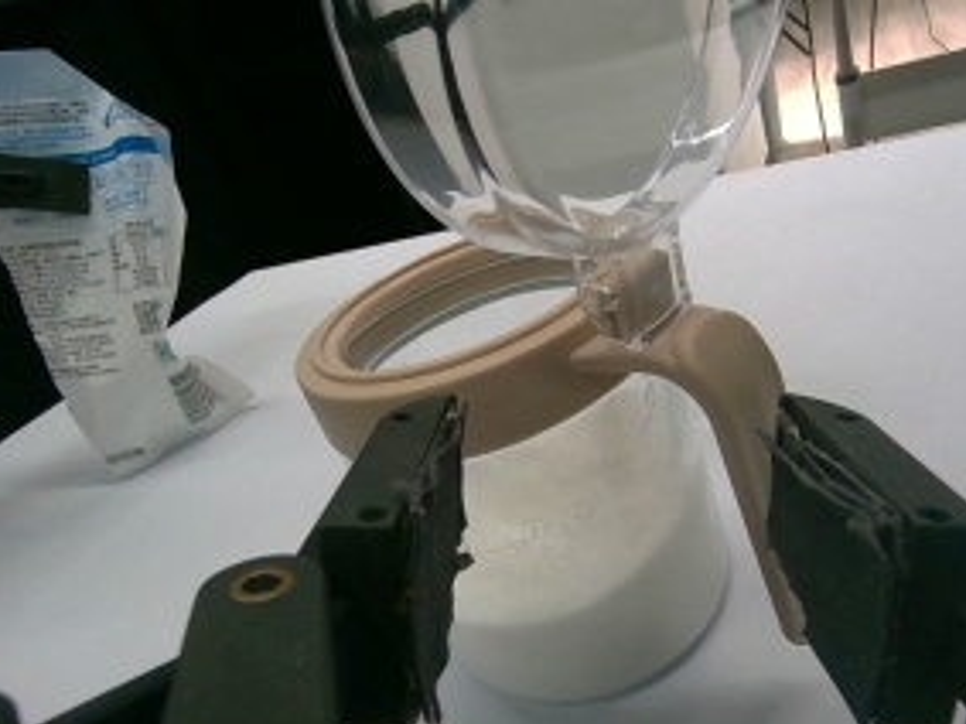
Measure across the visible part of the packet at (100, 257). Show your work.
True span ~ 18.4 cm
Edge pixels: (35, 53), (163, 453)
Apparent span = sqrt((163 - 35)**2 + (453 - 53)**2) = 420 px
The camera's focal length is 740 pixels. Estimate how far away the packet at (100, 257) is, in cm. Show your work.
Distance from the camera = focal length * true span / apparent span = 740 * 18.4 / 420 = 32.4 cm
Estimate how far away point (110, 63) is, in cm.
120.0
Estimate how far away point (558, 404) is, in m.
0.134
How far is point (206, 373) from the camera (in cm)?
38.0
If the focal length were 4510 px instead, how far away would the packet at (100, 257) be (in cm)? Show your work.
Distance from the camera = focal length * true span / apparent span = 4510 * 18.4 / 420 = 197.6 cm
